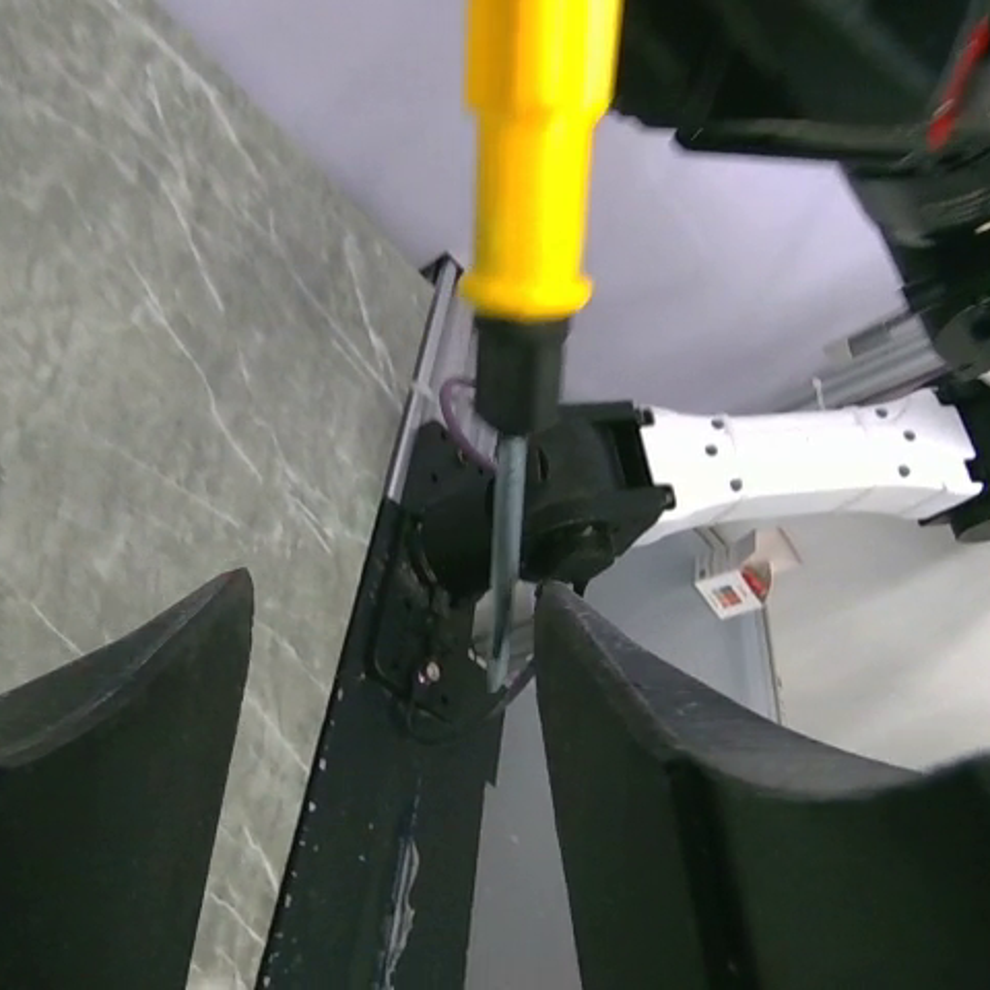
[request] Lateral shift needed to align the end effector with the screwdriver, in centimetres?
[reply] right by 2.0
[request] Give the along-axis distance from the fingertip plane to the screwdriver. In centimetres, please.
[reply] 2.0
